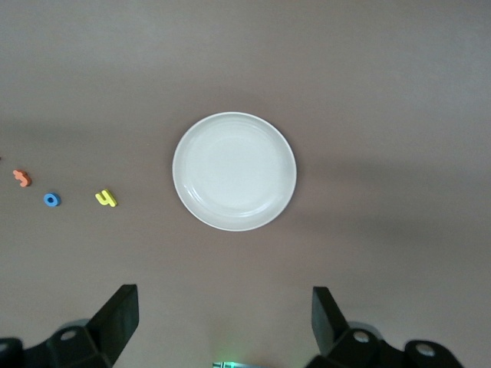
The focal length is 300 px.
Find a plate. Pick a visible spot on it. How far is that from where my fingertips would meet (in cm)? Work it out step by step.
Where the fingertips would meet: at (227, 293), depth: about 16.4 cm
Plate: at (234, 169), depth: about 49.7 cm
Forward = object depth - fingertip depth = 49.7 - 16.4 = 33.3 cm
Right of the fingertips: about -1.1 cm
Down from the fingertips: about -8.7 cm
Straight-line distance = sqrt(forward^2 + right^2 + down^2) = sqrt(33.3^2 + (-1.1)^2 + (-8.7)^2) = 34.4 cm
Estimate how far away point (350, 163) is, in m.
0.485
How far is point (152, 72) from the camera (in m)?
0.460
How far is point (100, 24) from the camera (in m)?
0.443
